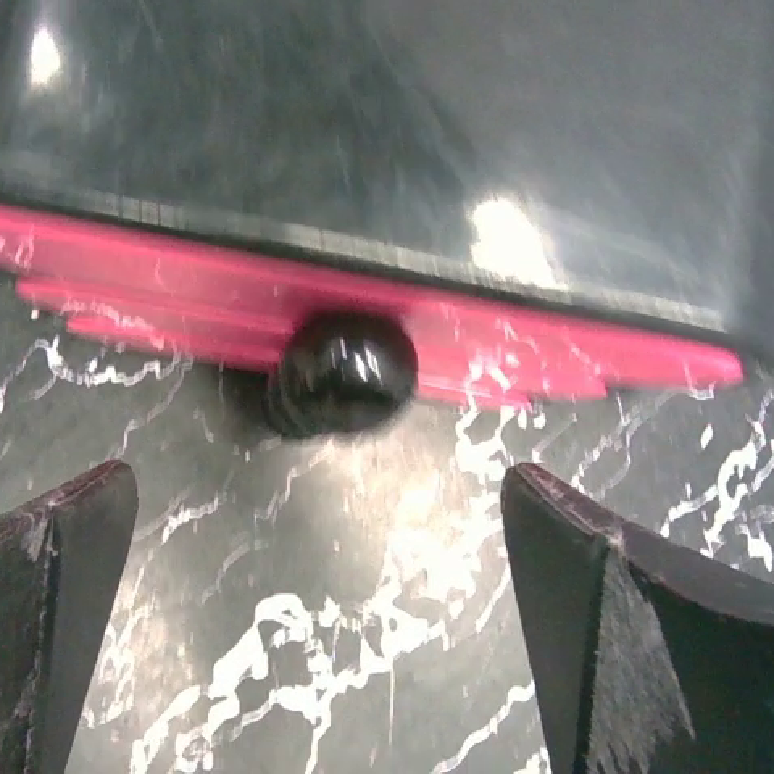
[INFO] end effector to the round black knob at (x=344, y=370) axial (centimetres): 1.5
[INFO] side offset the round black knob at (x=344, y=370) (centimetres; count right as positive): +0.7
